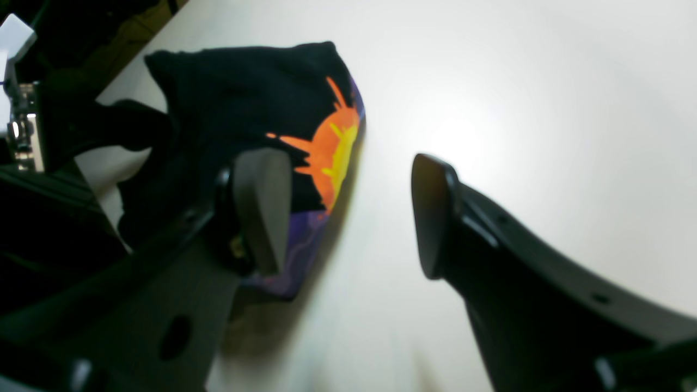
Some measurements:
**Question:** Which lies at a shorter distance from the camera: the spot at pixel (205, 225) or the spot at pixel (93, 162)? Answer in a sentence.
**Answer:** The nearer to the camera, of the spot at pixel (205, 225) and the spot at pixel (93, 162), is the spot at pixel (205, 225).

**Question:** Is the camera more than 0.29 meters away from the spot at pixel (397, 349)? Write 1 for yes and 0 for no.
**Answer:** 0

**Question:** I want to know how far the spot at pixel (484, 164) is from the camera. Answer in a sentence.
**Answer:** The z-distance from the camera to the spot at pixel (484, 164) is 0.23 meters.

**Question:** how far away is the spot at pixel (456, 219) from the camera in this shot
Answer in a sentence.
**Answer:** The z-distance from the camera to the spot at pixel (456, 219) is 0.08 meters.

